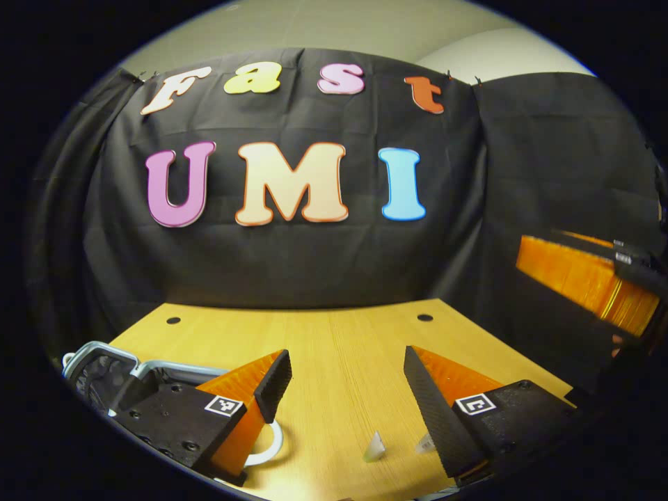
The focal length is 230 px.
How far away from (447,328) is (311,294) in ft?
1.468

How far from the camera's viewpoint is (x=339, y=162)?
645 millimetres

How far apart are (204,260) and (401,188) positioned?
699 mm

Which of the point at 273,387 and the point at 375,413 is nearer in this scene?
the point at 273,387

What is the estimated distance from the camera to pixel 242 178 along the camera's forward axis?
1.982 feet

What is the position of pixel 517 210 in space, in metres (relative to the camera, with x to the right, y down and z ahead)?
(0.690, -0.180, 0.621)

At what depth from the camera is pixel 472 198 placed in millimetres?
692

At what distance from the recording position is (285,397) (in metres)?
0.321

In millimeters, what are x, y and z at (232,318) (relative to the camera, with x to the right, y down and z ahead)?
(-325, 239, 621)

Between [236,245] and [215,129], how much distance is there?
1.495 feet

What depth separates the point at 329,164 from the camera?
631 millimetres

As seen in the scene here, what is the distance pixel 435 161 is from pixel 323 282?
0.624 m

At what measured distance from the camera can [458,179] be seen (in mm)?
686

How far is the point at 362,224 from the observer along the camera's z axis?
27.01 inches

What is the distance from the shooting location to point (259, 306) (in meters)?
0.711

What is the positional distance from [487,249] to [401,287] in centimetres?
38.0

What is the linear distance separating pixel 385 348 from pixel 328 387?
19.2 centimetres

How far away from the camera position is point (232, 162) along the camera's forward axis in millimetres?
589

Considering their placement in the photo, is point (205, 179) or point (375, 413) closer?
point (375, 413)

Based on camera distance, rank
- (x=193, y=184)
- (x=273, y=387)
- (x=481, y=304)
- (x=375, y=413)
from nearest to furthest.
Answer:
1. (x=273, y=387)
2. (x=375, y=413)
3. (x=193, y=184)
4. (x=481, y=304)

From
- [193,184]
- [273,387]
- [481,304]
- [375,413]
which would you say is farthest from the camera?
[481,304]

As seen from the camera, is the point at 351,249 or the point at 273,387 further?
the point at 351,249

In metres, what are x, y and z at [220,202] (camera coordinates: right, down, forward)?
(-0.352, -0.167, 0.610)
